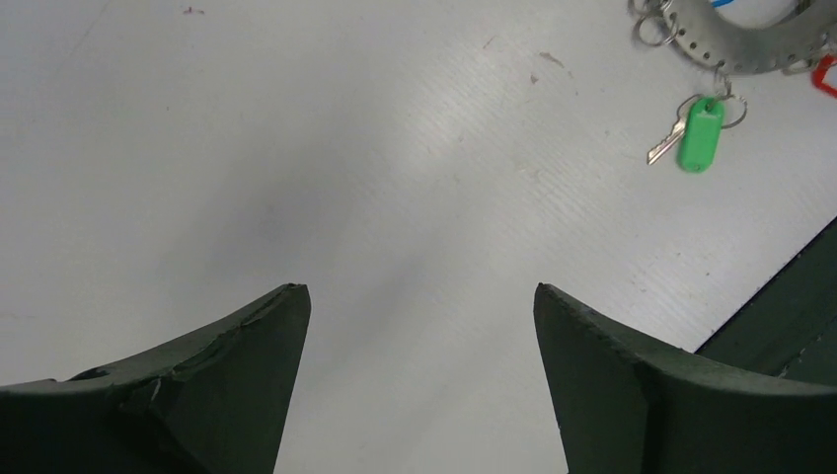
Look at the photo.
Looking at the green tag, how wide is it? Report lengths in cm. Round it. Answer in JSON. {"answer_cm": 2}
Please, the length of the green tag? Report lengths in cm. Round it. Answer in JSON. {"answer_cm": 5}
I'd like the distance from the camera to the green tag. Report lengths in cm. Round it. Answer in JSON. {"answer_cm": 27}
